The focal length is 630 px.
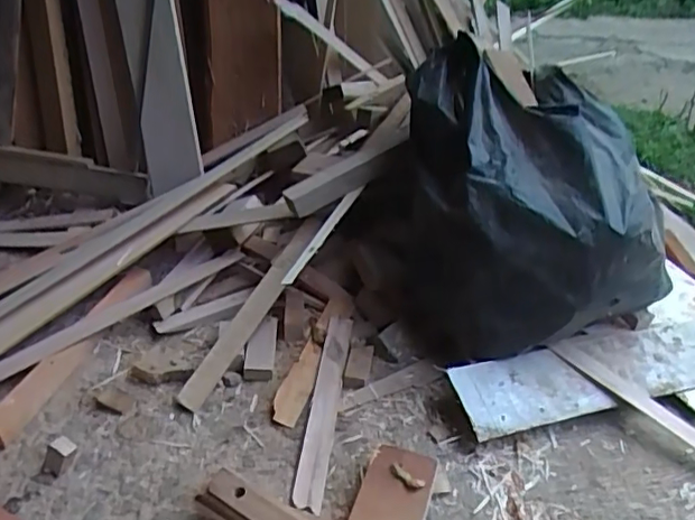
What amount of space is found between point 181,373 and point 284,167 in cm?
36.0

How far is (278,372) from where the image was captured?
71.2 centimetres

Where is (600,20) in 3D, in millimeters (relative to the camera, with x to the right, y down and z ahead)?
(1041, -985, 2584)

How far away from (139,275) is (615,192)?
58.1 centimetres

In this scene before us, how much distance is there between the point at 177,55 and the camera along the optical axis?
3.131ft

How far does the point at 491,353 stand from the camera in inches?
26.45

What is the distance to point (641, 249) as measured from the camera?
0.65m

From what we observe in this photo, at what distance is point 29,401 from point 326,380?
1.045ft

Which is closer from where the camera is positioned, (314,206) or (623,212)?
(623,212)

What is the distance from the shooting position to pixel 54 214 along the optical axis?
37.64 inches

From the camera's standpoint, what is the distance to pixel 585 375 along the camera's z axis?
66.7 cm

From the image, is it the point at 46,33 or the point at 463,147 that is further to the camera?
the point at 46,33

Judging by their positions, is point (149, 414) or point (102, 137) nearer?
point (149, 414)

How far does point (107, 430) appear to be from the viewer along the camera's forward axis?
651 mm

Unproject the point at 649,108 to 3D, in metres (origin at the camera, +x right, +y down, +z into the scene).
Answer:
(0.791, -0.398, 1.644)

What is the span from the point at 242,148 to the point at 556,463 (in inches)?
24.08

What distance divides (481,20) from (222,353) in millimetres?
563

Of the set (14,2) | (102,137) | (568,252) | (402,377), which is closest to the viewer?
(568,252)

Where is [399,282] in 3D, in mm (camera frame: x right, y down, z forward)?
(63, 28, 754)

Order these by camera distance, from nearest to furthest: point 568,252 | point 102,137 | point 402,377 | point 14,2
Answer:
point 568,252 < point 402,377 < point 14,2 < point 102,137

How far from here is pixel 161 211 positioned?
866mm

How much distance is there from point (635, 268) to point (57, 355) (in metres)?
0.63

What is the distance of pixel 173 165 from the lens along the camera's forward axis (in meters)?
0.99
